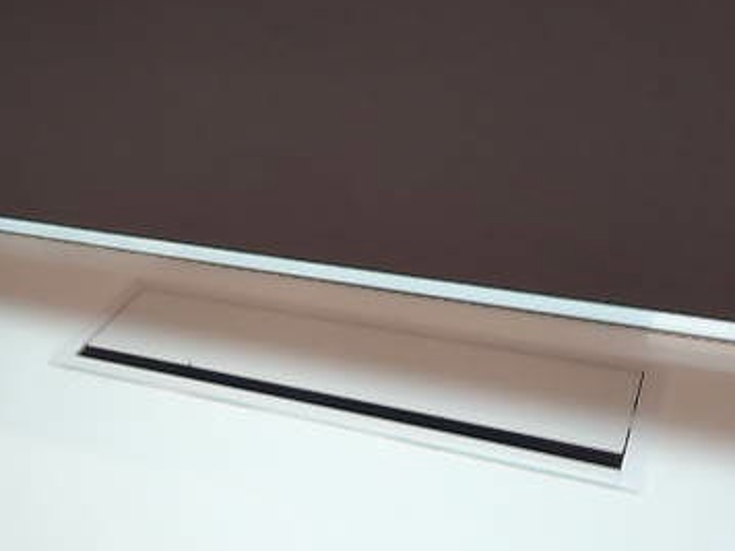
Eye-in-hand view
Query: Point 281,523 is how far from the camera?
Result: Somewhere near 50.6 centimetres.
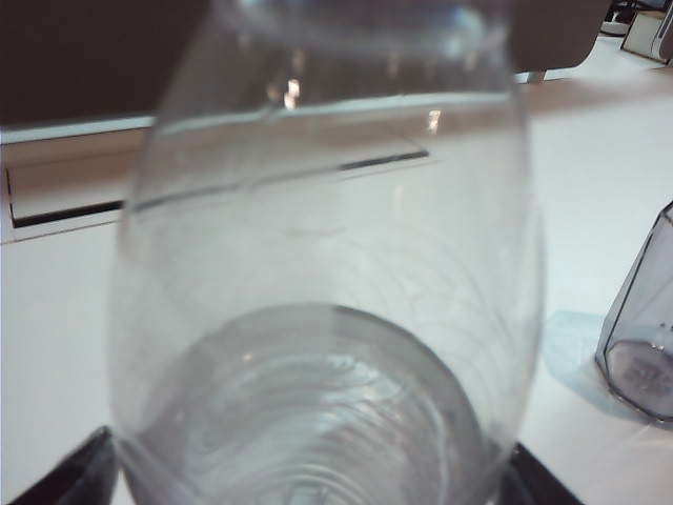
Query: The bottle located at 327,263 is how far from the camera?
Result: Somewhere near 30.1 centimetres.
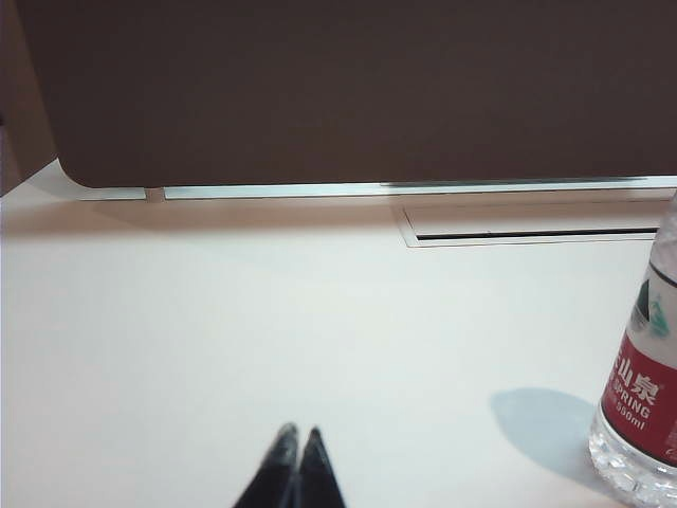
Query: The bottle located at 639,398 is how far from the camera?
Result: Somewhere near 22.1 centimetres.
